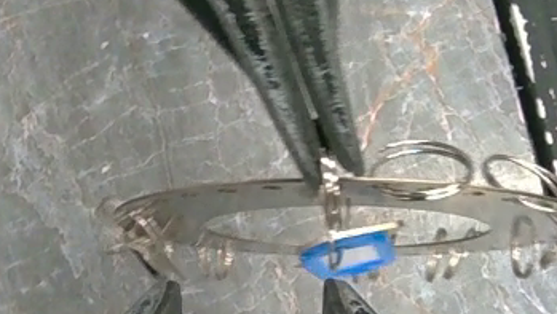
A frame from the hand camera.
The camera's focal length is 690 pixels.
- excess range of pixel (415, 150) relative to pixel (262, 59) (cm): 24.3
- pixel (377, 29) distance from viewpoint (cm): 38.9
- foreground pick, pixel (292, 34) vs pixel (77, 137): pixel (292, 34)
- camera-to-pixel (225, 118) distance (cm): 37.8
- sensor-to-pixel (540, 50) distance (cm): 38.2
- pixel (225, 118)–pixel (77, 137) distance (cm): 8.2
